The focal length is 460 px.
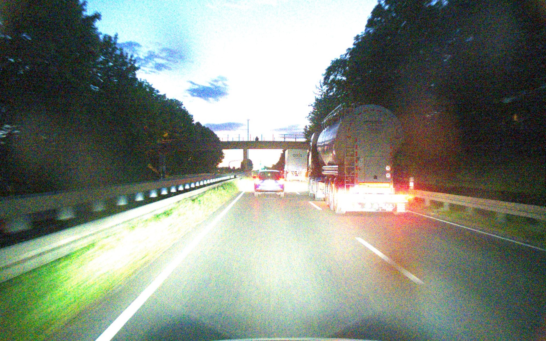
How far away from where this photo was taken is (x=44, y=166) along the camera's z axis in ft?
120

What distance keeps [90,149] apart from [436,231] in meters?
42.6

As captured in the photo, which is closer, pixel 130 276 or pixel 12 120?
pixel 130 276

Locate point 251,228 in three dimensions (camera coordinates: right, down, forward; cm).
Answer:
(-64, 146, 1151)

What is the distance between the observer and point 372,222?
13.4m

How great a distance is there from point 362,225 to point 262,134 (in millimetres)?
61525

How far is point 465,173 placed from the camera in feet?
77.8

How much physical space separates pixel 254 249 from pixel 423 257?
304cm

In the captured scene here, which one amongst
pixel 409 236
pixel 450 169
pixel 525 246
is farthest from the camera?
pixel 450 169

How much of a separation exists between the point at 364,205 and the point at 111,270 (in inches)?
419

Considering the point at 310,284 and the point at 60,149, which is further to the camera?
the point at 60,149

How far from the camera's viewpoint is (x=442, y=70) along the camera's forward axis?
23354 millimetres

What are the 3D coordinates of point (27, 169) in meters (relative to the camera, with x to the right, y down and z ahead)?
(-17.47, 0.09, 32.09)

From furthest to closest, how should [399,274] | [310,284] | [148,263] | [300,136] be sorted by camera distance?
1. [300,136]
2. [148,263]
3. [399,274]
4. [310,284]

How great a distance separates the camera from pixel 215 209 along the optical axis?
54.4 feet

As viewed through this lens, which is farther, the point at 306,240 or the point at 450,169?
the point at 450,169

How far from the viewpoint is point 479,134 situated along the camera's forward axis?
23803 millimetres

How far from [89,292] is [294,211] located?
11541mm

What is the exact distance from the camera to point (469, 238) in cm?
1032

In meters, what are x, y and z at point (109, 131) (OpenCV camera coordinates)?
(-15.76, -3.23, 43.11)

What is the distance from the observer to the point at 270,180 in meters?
24.1

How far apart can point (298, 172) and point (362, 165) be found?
43068mm

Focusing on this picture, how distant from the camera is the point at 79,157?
4422 centimetres
